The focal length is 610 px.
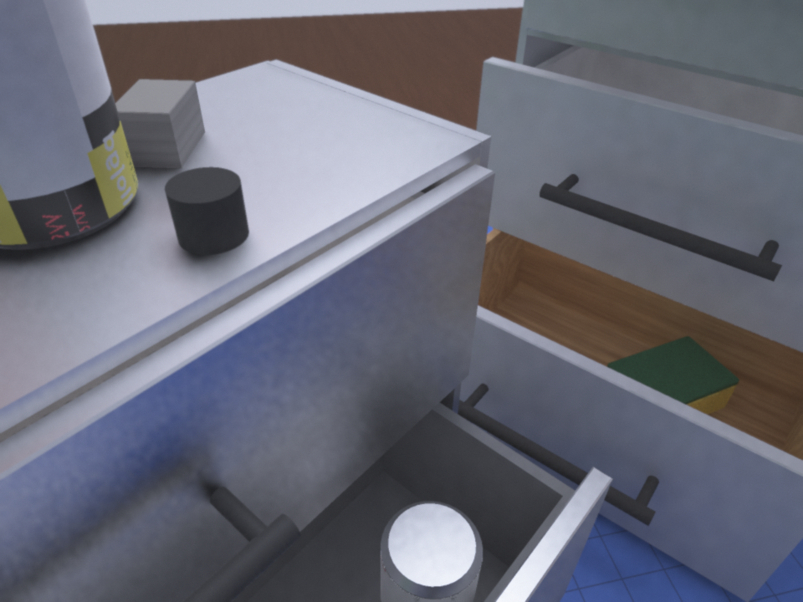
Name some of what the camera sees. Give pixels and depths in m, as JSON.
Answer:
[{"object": "cylinder", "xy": [207, 210], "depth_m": 0.204}]

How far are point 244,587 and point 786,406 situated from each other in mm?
547

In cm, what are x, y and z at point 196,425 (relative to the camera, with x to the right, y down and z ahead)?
(-6.9, 4.2, 20.4)

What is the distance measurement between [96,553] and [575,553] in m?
0.266

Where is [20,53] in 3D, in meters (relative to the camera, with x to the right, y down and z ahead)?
(-0.112, -0.073, 0.178)

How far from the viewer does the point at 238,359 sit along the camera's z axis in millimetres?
206

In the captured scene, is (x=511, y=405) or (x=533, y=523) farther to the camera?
(x=511, y=405)

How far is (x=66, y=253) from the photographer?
0.214m

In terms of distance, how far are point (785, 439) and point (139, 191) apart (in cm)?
55.7

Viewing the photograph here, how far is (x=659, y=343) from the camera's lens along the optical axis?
2.023 ft

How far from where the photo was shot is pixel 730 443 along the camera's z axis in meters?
0.368

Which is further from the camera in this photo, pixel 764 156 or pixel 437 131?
pixel 764 156

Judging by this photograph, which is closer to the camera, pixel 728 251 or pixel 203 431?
pixel 203 431

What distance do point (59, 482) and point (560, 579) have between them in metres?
0.291

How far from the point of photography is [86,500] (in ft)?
0.595

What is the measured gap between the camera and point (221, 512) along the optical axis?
0.225 metres

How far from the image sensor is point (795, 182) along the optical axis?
0.363 m

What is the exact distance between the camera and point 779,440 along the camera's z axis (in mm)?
535
